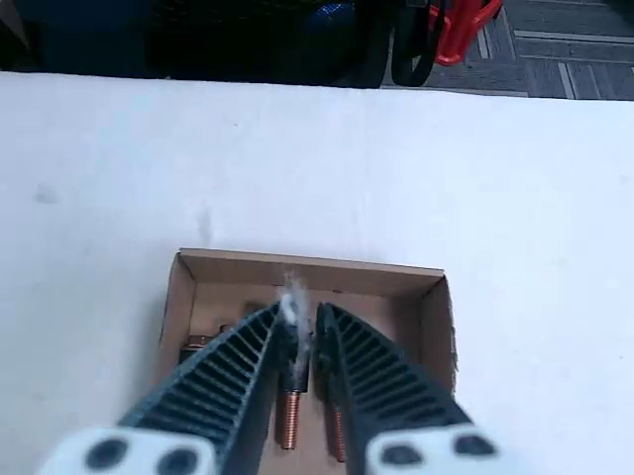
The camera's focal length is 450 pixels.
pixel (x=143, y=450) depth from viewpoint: 7.3 cm.
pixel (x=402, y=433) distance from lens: 7.8 cm.
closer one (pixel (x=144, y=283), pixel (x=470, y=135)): Pixel (x=144, y=283).
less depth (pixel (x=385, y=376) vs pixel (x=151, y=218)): Pixel (x=385, y=376).
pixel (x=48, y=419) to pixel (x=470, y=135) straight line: 31.1 cm.
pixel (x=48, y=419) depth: 24.2 cm.
